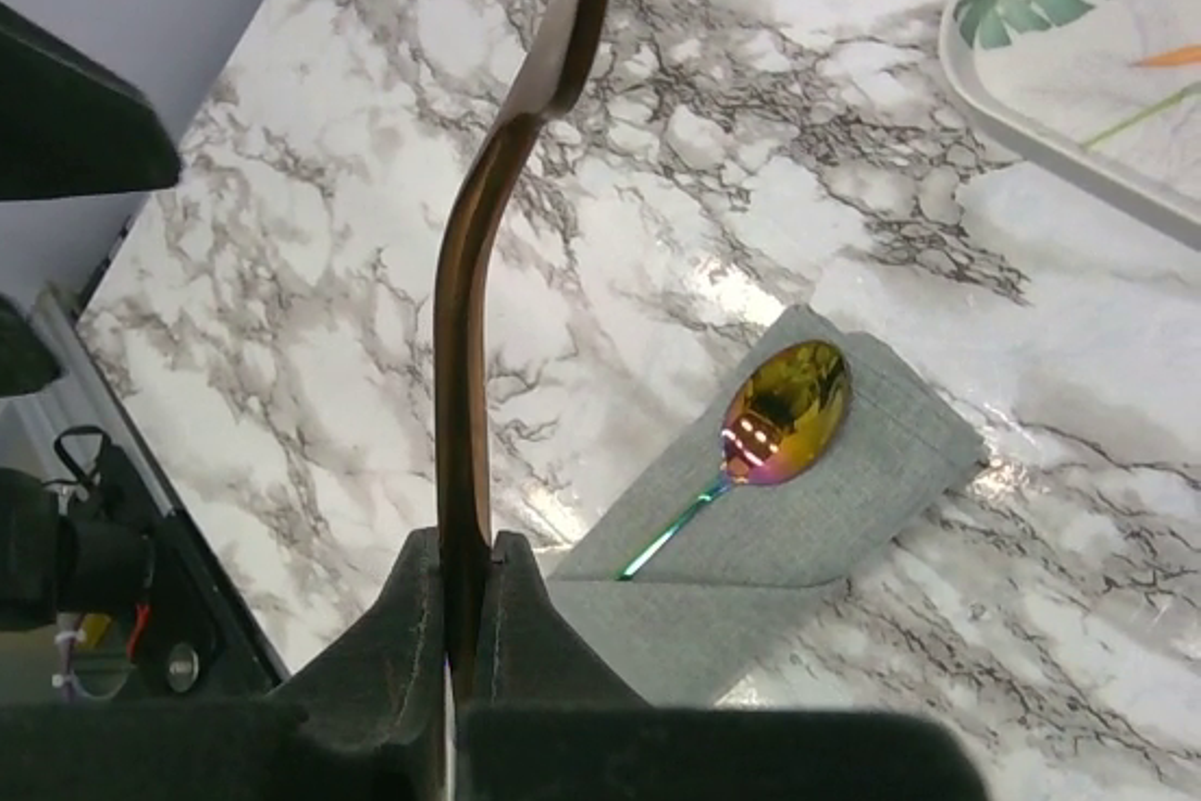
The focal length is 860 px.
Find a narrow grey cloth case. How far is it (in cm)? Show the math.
Pixel: (749, 571)
Endpoints: (682, 437), (836, 591)
Apparent span = √((836 − 682)² + (591 − 437)²) = 218 px
Actual span ≈ 8.9 cm
Depth = focal length × actual span / apparent span = 860 × 8.9 / 218 = 35.1 cm
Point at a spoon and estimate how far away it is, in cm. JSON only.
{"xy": [782, 419], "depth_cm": 32.8}
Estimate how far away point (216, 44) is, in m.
0.670
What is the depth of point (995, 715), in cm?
30.4
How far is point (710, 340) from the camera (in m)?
0.387
